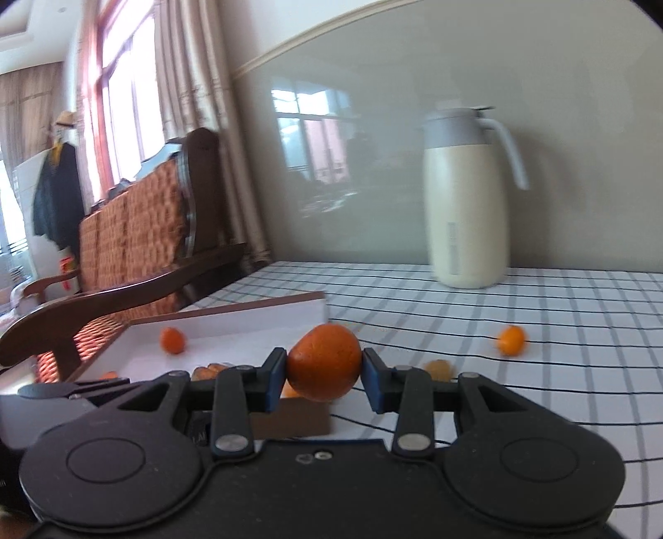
- estimated 3D distance, pixel 206,71 to pixel 352,85: 455 millimeters
- nearer item, pixel 542,452 vs pixel 352,85: pixel 542,452
- distance from pixel 542,452 to pixel 303,154: 735 millimeters
- depth to pixel 206,71: 684 millimeters
- pixel 303,154 distance from viewpoint: 691 millimeters
- measured depth of pixel 340,422: 246 millimeters
- camera-to-pixel 438,277 distance: 479 millimeters
- distance from camera to pixel 519,108: 396 millimeters
